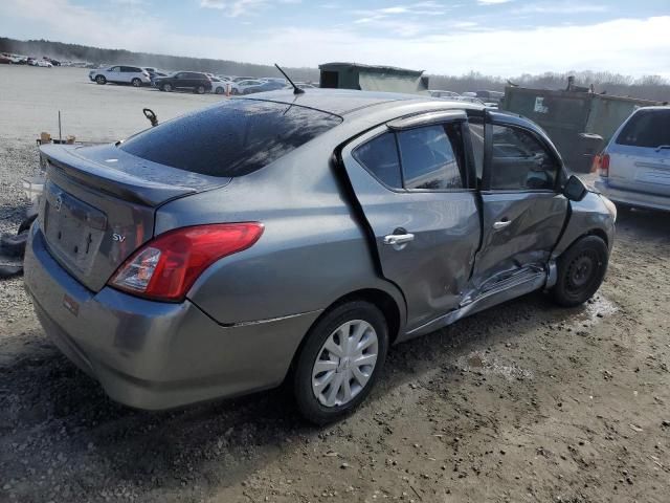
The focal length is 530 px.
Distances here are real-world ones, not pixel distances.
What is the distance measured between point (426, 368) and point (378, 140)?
154 centimetres

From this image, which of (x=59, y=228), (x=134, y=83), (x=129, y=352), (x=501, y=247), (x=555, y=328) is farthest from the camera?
(x=134, y=83)

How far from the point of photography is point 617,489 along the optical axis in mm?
2553

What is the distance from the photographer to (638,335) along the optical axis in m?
4.21

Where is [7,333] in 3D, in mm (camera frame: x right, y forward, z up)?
(-2067, 3346, -519)

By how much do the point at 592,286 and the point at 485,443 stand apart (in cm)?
244

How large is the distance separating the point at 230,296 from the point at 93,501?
1.03 m

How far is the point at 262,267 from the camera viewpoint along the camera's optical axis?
219 cm

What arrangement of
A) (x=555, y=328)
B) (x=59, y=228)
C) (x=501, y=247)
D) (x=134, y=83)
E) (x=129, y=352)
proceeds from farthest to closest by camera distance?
(x=134, y=83) → (x=555, y=328) → (x=501, y=247) → (x=59, y=228) → (x=129, y=352)

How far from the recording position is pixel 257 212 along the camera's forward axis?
7.39 feet

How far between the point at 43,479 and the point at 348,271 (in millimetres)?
1595

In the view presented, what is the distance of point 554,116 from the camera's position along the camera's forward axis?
13.3 meters

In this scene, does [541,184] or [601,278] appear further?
[601,278]

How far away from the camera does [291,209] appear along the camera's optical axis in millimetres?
2357

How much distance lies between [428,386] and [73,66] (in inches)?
3186

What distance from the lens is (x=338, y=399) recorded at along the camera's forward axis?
2775 mm

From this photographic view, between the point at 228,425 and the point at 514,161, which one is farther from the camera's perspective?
the point at 514,161

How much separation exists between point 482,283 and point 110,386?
7.73ft

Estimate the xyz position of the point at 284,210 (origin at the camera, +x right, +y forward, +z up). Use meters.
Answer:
(-0.22, 2.33, 0.18)

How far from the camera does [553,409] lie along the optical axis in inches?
123

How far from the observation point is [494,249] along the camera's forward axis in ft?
11.5

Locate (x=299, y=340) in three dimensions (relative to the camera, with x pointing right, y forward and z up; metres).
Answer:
(-0.16, 2.43, -0.41)
